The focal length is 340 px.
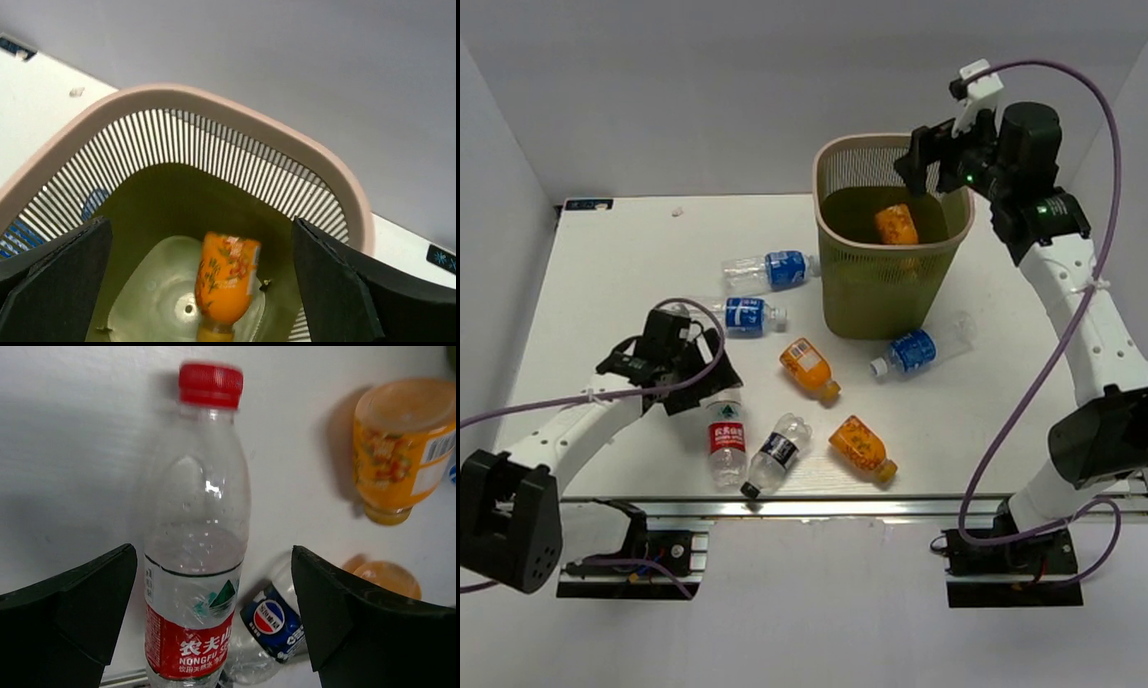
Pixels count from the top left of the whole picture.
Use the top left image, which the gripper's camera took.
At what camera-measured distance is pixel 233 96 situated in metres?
0.543

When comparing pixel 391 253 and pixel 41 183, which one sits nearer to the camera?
pixel 41 183

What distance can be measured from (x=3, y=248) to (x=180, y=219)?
257mm

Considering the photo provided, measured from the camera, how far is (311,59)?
0.428 meters

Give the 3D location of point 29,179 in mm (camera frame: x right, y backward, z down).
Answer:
(-149, -244, 6)

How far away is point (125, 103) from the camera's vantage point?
0.952ft

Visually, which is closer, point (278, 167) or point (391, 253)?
point (278, 167)

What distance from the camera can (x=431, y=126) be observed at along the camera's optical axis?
412 mm

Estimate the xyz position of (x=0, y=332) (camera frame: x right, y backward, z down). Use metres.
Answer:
(-0.050, -0.070, 0.036)

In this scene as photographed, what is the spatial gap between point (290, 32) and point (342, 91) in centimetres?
10.0

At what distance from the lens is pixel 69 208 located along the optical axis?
1.024ft

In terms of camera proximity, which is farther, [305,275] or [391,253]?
[391,253]

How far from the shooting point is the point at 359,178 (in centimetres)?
53.8

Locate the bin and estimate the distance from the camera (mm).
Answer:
(223, 106), 287 mm

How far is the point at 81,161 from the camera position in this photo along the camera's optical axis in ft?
0.979

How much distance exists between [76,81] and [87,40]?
0.107m

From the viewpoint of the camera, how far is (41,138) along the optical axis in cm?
61.5

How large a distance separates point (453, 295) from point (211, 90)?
20.44 inches
